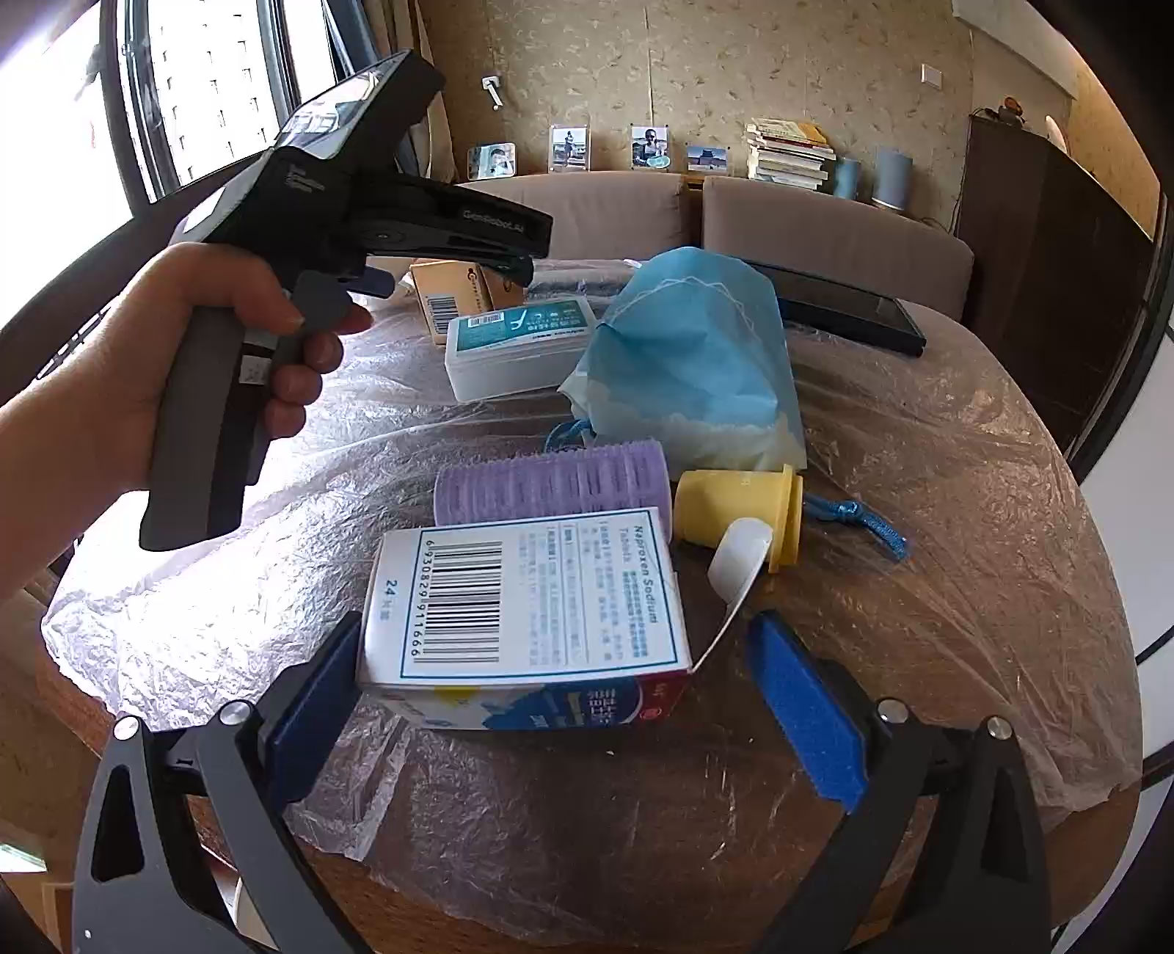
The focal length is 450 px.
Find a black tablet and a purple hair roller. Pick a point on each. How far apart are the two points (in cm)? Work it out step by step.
Black tablet: at (844, 301), depth: about 24.9 cm
Purple hair roller: at (551, 478), depth: about 13.1 cm
Offset in the image plane: about 23.5 cm
Depth offset = 24.9 - 13.1 = 11.8 cm
Distance = sqrt(offset in the image plane^2 + depth offset^2) = sqrt(23.5^2 + 11.8^2) = 26.3 cm
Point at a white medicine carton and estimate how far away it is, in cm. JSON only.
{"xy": [529, 602], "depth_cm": 9.8}
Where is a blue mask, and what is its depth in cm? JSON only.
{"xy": [690, 368], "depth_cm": 16.3}
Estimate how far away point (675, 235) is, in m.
1.111
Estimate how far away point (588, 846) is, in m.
0.097
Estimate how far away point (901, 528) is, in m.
0.150
